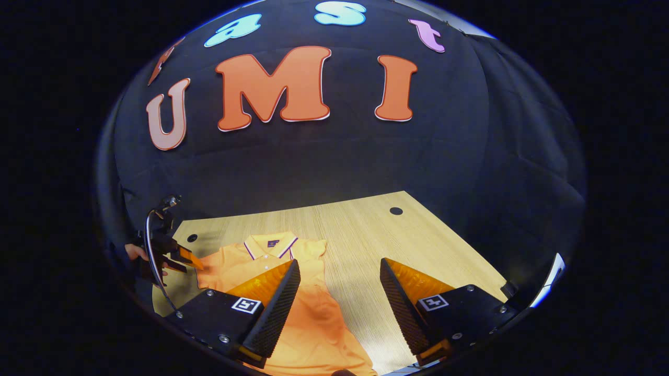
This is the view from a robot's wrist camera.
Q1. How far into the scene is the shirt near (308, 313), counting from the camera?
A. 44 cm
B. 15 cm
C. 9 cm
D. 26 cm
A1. D. 26 cm

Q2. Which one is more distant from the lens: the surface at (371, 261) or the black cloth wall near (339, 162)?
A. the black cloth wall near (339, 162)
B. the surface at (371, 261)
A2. A. the black cloth wall near (339, 162)

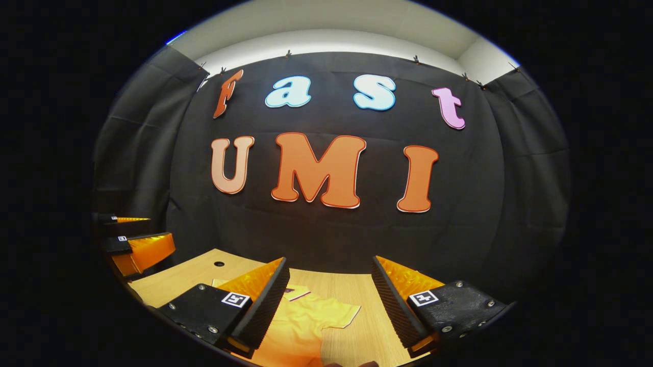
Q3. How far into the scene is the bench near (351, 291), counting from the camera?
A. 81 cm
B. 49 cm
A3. B. 49 cm

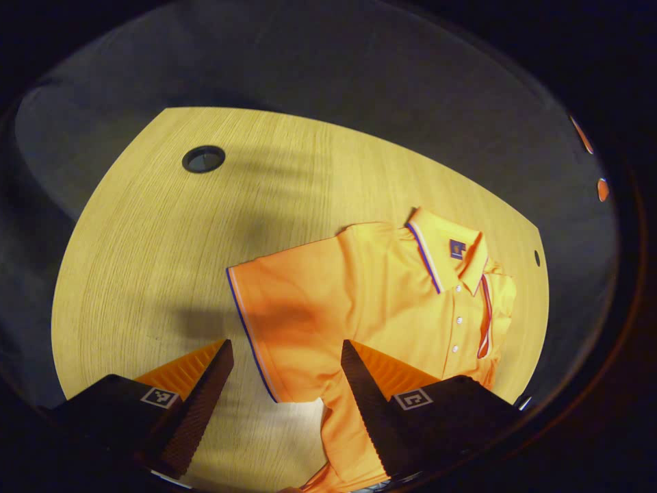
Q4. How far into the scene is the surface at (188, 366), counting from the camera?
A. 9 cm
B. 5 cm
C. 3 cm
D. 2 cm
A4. A. 9 cm

